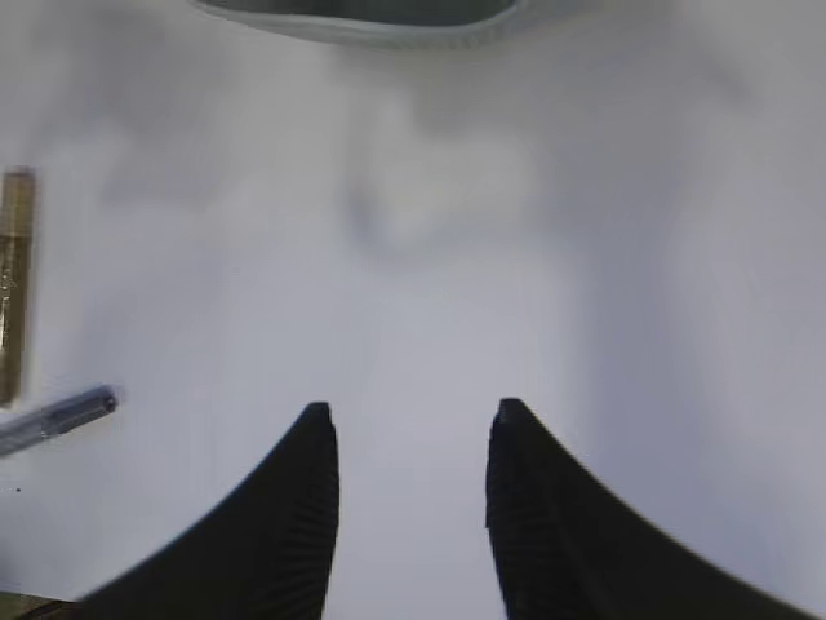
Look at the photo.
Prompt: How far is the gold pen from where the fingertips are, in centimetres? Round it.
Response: approx. 31 cm

